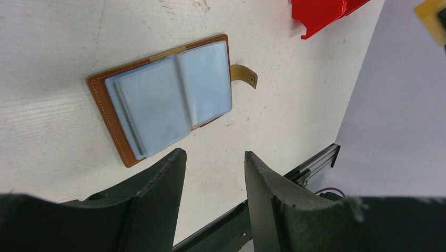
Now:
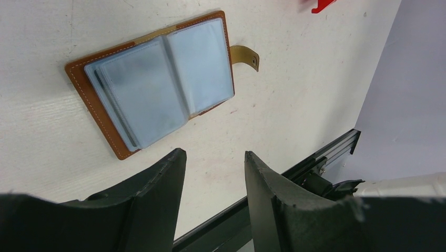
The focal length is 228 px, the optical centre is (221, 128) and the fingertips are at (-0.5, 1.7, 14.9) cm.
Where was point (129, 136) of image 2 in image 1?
[137, 145]
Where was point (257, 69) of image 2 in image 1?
[255, 86]
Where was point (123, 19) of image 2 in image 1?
[141, 38]
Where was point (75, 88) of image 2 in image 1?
[94, 99]
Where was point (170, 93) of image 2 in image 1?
[177, 106]
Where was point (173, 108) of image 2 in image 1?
[179, 121]
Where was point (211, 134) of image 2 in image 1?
[209, 145]
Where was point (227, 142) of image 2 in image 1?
[222, 152]
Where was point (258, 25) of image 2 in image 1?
[255, 48]
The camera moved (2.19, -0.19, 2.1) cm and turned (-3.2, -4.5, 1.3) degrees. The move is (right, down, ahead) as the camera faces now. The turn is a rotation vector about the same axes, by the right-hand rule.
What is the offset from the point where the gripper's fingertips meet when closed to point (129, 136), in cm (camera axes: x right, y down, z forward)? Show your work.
In image 1: (137, 145)
Lens distortion: small
With the camera's turn undone = (137, 145) rotated by (3.2, 4.5, -1.3) degrees = (157, 134)
Shift in x = 157 - 129 = 28 px
Pixels from centre = 157 - 221 = -64 px
Depth = (focal length × move right - pixels from centre × move ahead) / shift = (228 × 2.19 - (-64) × 2.1) / 28 = (499.32 - (-134.4)) / 28 = 633.72 / 28 = 22.6 cm
Right of the camera = (x - centre x) × depth / focal length = (129 - 221) × 22.6 / 228 = -9.1 cm
Down from the camera = (y - centre y) × depth / focal length = (136 - 128) × 22.6 / 228 = 0.8 cm
Offset = (right, down, depth) - fingertips = (-9.1, 0.8, 22.6) - (-0.5, 1.7, 14.9) = (-8.6, -0.9, 7.7) cm
Would closing now pinch that exact spot? no
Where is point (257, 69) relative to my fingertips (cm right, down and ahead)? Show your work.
In image 1: (255, 86)
Lens distortion: small
With the camera's turn undone = (255, 86) rotated by (3.2, 4.5, -1.3) degrees = (273, 71)
Shift in x = 273 - 257 = 16 px
Pixels from centre = 273 - 221 = 52 px
Depth = (focal length × move right - pixels from centre × move ahead) / shift = (228 × 2.19 - 52 × 2.1) / 16 = (499.32 - 109.2) / 16 = 390.12 / 16 = 24.4 cm
Right of the camera = (x - centre x) × depth / focal length = (257 - 221) × 24.4 / 228 = 3.9 cm
Down from the camera = (y - centre y) × depth / focal length = (69 - 128) × 24.4 / 228 = -6.3 cm
Offset = (right, down, depth) - fingertips = (3.9, -6.3, 24.4) - (-0.5, 1.7, 14.9) = (4.4, -8.0, 9.5) cm
Would closing now pinch that exact spot? no
